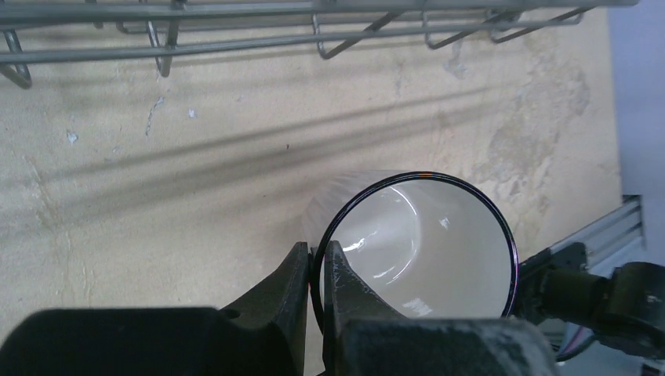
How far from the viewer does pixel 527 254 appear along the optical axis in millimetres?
432

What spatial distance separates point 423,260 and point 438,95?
0.225m

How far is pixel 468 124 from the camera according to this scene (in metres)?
0.372

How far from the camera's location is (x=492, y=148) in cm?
39.3

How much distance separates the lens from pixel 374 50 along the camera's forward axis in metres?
0.308

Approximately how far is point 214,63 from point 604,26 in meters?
0.589

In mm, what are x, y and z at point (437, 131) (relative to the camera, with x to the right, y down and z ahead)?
(103, -62, 349)

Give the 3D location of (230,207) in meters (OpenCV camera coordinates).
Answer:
(-0.080, 0.012, 0.250)

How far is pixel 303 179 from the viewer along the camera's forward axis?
0.278 metres

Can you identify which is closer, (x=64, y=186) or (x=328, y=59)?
(x=64, y=186)

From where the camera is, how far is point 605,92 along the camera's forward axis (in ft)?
1.706

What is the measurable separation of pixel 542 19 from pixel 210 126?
0.441m

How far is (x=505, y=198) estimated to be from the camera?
16.00 inches

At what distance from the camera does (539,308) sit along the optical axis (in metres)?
0.415

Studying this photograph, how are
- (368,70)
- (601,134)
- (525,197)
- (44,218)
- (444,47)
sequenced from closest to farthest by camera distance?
(44,218) → (368,70) → (444,47) → (525,197) → (601,134)

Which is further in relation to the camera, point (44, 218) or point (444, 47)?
point (444, 47)

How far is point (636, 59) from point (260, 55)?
0.591m

